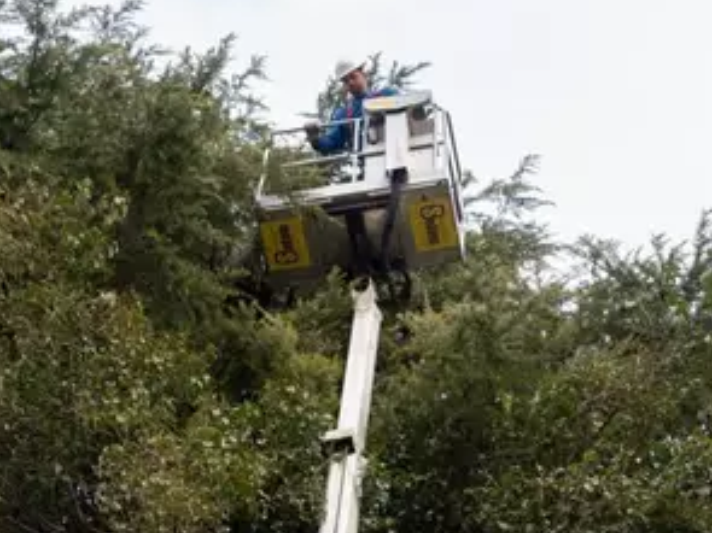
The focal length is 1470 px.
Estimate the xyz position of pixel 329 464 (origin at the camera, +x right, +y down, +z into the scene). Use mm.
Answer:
(-199, 1483, 11012)

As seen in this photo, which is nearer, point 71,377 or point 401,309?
point 71,377

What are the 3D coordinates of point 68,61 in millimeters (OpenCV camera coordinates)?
(-2393, -1714, 12149)

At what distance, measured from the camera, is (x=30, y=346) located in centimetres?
1084

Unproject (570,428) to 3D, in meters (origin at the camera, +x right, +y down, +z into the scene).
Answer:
(1.84, 1.39, 12.80)

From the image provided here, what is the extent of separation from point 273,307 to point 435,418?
2345mm

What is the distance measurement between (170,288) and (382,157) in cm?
234

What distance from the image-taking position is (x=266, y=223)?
43.4 ft

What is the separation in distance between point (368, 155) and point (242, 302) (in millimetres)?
1798

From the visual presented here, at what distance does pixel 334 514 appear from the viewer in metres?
10.4

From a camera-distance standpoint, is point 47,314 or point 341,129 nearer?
point 47,314

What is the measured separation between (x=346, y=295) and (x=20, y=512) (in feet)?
13.3

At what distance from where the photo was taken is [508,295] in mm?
13086

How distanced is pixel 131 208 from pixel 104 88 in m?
1.04

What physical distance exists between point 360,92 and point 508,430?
3601 mm

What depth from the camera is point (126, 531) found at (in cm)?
1067

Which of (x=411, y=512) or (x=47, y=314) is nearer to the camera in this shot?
(x=47, y=314)

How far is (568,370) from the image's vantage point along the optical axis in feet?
43.0

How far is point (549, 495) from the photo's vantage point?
12095mm

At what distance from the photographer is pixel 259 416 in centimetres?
1175

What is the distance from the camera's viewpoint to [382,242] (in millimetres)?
13536
